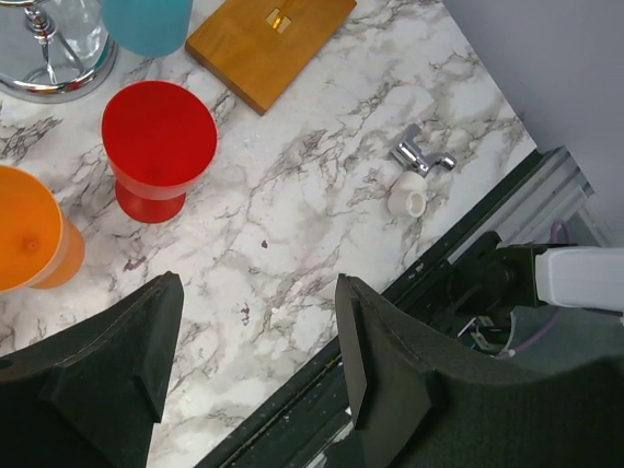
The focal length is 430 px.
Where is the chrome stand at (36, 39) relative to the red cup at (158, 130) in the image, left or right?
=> left
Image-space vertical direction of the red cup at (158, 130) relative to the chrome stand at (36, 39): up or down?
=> down
